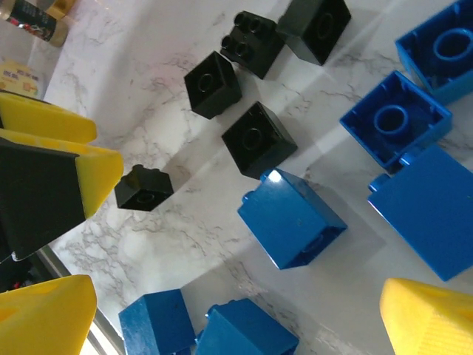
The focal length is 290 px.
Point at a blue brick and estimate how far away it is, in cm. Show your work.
Pixel: (157, 327)
Edges: (122, 332), (190, 320)
Size in the image = √((190 - 122)² + (332 - 320)²) = 69 px
Actual size ≈ 4.4 cm
Depth = focal length · actual size / size in the image = 290 · 4.4 / 69 = 18.5 cm
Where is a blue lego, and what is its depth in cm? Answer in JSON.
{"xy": [291, 221], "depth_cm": 13.4}
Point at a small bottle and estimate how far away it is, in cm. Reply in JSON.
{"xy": [22, 14], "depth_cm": 38.6}
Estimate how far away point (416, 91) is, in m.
0.12
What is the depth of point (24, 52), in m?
0.54
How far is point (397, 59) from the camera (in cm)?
14.8
